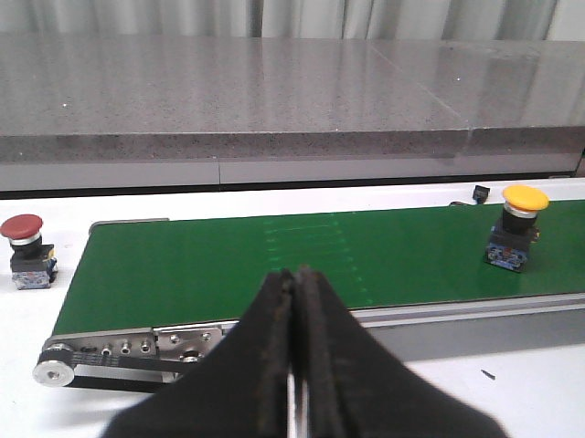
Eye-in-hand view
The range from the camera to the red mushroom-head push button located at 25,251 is 454 millimeters.
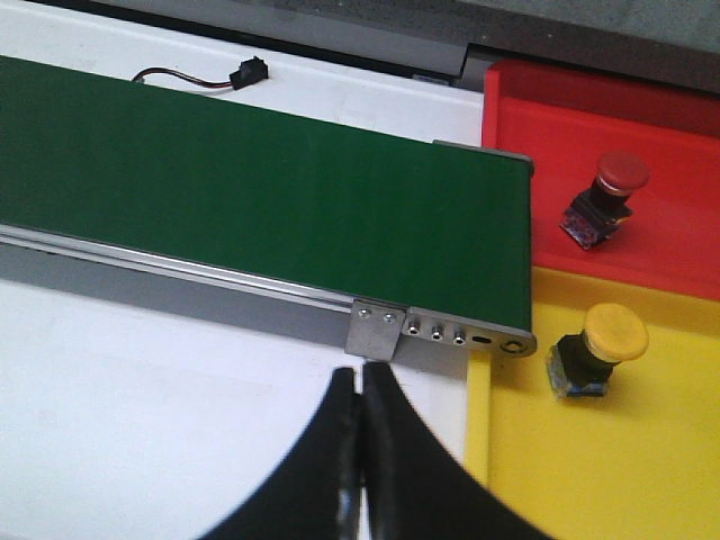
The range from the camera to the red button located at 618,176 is 407 millimeters.
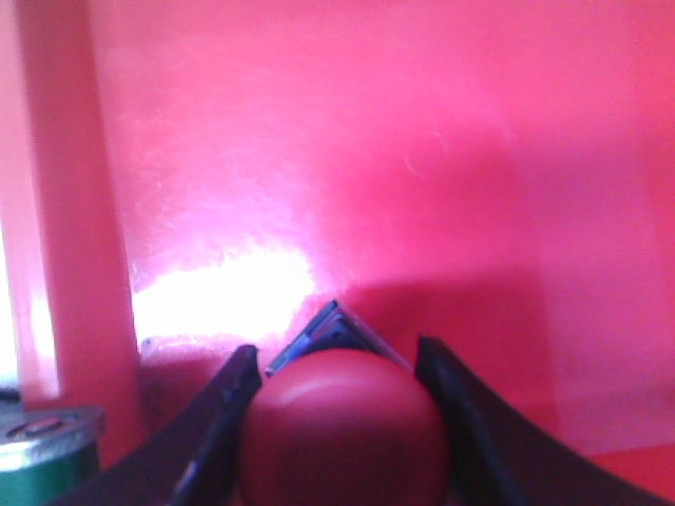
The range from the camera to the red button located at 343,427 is 87 millimeters.
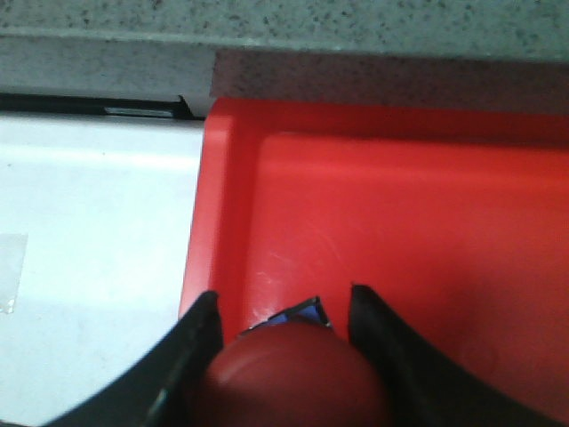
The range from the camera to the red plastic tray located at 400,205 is 226 millimeters.
